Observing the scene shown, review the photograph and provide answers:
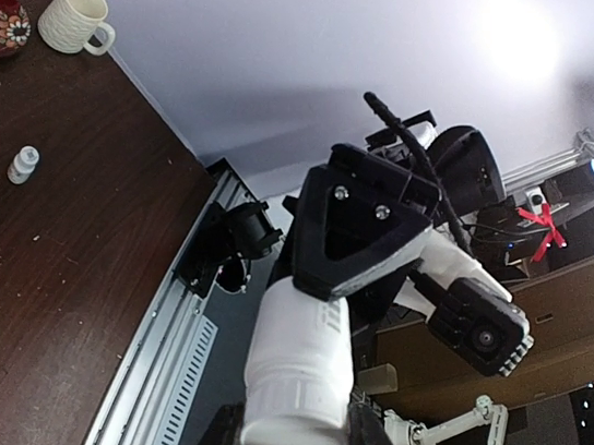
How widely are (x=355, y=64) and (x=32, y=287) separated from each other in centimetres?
60.5

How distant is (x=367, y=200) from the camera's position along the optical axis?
16.8 centimetres

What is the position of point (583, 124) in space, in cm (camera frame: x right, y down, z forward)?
(58.0, -20.2, 57.4)

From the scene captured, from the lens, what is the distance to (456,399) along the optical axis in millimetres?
2361

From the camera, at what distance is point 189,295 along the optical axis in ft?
1.856

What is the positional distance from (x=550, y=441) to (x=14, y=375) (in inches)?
143.64

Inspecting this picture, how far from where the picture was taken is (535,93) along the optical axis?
567 mm

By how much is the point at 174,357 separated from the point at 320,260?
44.6 centimetres

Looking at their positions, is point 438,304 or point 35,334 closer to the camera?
point 438,304

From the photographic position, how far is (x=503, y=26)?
51.2cm

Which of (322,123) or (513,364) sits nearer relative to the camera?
(513,364)

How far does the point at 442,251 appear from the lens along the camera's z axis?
0.194 m

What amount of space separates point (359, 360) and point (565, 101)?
8.393 feet

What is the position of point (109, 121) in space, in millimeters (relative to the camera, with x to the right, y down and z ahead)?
(-310, -170, 543)

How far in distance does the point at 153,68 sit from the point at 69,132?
0.890 ft

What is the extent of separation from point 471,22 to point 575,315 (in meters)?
2.475

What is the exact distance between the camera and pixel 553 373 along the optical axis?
6.654ft

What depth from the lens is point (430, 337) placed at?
2794 millimetres

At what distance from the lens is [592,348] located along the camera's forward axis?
1820 millimetres

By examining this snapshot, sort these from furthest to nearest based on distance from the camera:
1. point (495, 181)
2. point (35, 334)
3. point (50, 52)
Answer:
1. point (50, 52)
2. point (35, 334)
3. point (495, 181)

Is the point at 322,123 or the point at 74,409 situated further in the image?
the point at 322,123

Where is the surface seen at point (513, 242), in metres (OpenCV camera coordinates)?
(0.371, 0.032, 0.556)

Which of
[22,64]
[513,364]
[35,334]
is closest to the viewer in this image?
[513,364]
